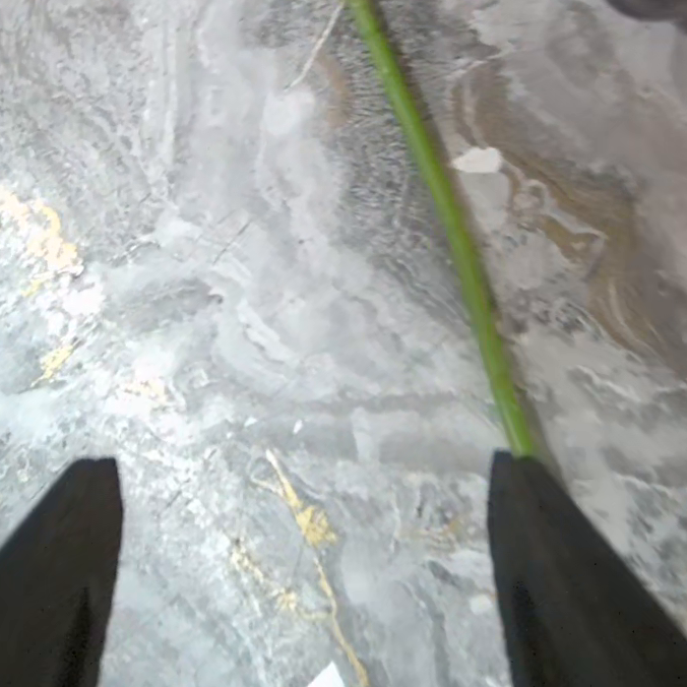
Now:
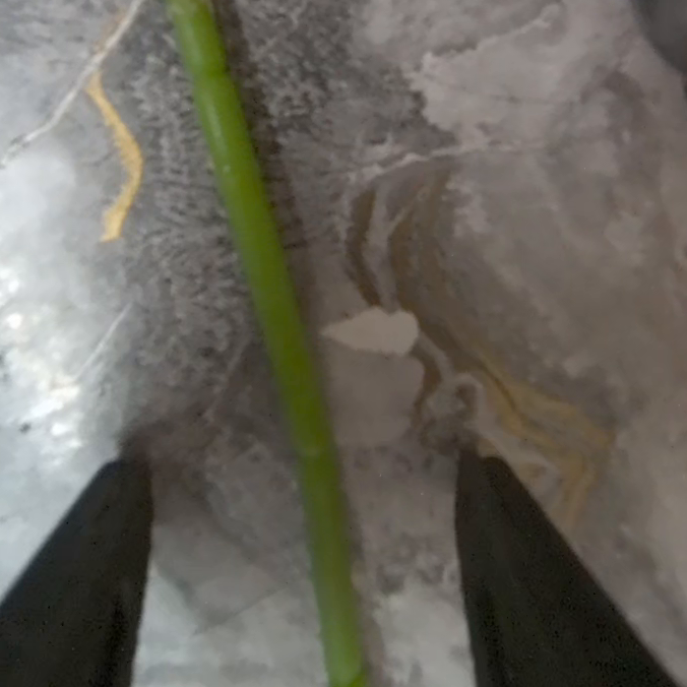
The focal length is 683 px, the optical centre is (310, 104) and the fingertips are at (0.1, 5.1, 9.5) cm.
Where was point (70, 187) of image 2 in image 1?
[312, 105]
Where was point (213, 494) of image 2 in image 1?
[404, 272]
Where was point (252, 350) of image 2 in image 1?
[413, 179]
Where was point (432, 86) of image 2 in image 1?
[480, 25]
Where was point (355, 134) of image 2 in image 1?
[447, 55]
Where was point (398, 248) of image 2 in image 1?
[480, 111]
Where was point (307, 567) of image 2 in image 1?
[466, 317]
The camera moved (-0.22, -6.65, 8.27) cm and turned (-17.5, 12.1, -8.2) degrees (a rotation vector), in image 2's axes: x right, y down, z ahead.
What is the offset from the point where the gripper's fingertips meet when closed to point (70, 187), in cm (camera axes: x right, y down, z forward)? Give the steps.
Match in image 1: (312, 105)
Lens distortion: small
Without the rotation = (312, 105) rotated by (17.5, -12.1, 8.2) degrees = (177, -123)
Disparity in y = -123 - 187 = -310 px
Pixels from centre = -123 - 104 = -227 px
Depth = (focal length × move down - pixels from centre × move ahead) / disparity = (683 × (-6.65) - (-227) × 8.27) / (-310) = (-4541.95 - (-1877.29)) / (-310) = -2664.66 / (-310) = 8.6 cm
Right of the camera = (x - centre x) × depth / focal length = (70 - 310) × 8.6 / 683 = -3.0 cm
Down from the camera = (y - centre y) × depth / focal length = (187 - 104) × 8.6 / 683 = 1.0 cm
From the fingertips = (right, down, depth) - fingertips = (-3.0, 1.0, 8.6) - (0.1, 5.1, 9.5) = (-3.1, -4.1, -0.9) cm
If I closed now, would that point be between the fingertips? no
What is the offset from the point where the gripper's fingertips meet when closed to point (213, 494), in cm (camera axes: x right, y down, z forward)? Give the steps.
Match in image 1: (404, 272)
Lens distortion: small
Without the rotation = (404, 272) rotated by (17.5, -12.1, 8.2) degrees = (249, 61)
Disparity in y = 61 - 494 = -433 px
Pixels from centre = 61 - 104 = -43 px
Depth = (focal length × move down - pixels from centre × move ahead) / disparity = (683 × (-6.65) - (-43) × 8.27) / (-433) = (-4541.95 - (-355.61)) / (-433) = -4186.34 / (-433) = 9.7 cm
Right of the camera ≈ -1.4 cm
Down from the camera ≈ 5.2 cm
From the fingertips = (right, down, depth) - fingertips = (-1.4, 5.2, 9.7) - (0.1, 5.1, 9.5) = (-1.5, 0.1, 0.2) cm
If I closed now, would that point be between the fingertips? yes
